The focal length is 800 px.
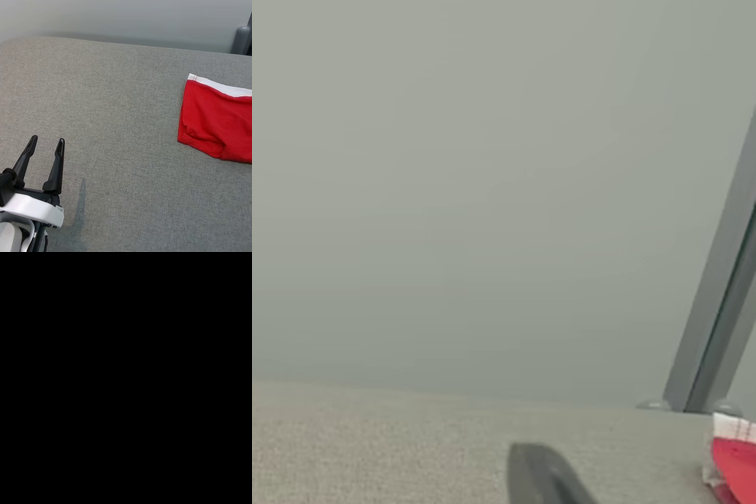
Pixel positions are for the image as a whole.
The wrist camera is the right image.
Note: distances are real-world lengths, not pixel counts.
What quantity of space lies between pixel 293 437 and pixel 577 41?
430 millimetres

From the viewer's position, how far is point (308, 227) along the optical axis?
67.7cm

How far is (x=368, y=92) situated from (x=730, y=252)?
35.4 centimetres

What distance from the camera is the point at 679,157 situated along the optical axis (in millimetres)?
737

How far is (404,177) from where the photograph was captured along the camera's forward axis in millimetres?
685

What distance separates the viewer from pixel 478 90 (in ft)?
2.23

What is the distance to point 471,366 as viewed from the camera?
74.6 centimetres

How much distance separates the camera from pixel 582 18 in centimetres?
68.4

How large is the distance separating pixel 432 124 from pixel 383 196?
0.226 ft

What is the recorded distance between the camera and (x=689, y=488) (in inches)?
15.26

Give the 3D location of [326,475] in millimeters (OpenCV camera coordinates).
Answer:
(-78, 98, 341)

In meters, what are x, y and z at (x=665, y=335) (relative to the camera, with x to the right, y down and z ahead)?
(0.149, 0.079, 0.785)

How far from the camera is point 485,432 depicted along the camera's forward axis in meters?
0.41

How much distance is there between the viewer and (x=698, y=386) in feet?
2.71

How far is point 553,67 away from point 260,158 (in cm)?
24.2

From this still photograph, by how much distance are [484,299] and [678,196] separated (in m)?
0.19

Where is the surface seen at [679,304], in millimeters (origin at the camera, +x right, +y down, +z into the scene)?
(159, 50, 779)
